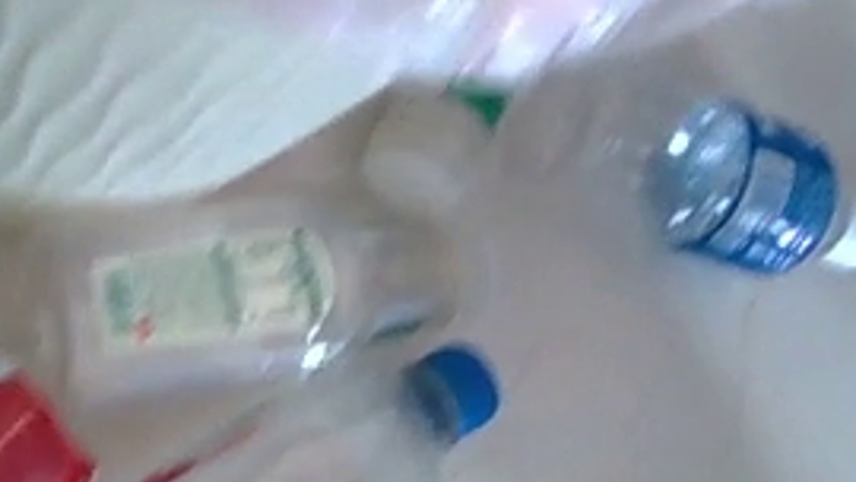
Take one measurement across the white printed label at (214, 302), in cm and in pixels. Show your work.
Actual size ≈ 3.0 cm
Edge pixels: (209, 241), (218, 342)
Size in the image = √((218 - 209)² + (342 - 241)²) = 101 px
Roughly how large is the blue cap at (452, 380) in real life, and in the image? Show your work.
Actual size ≈ 2.9 cm
Edge pixels: (432, 352), (483, 424)
Size in the image = √((483 - 432)² + (424 - 352)²) = 88 px
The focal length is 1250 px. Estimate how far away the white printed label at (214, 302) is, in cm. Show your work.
Depth = focal length · actual size / size in the image = 1250 · 3.0 / 101 = 37.1 cm
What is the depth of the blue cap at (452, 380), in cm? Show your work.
Depth = focal length · actual size / size in the image = 1250 · 2.9 / 88 = 41.2 cm
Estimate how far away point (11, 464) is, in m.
0.33
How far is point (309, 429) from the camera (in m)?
0.38
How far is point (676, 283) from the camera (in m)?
0.52
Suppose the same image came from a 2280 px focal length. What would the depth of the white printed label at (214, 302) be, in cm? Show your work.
Depth = focal length · actual size / size in the image = 2280 · 3.0 / 101 = 67.7 cm
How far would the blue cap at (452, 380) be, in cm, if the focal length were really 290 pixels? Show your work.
Depth = focal length · actual size / size in the image = 290 · 2.9 / 88 = 9.6 cm
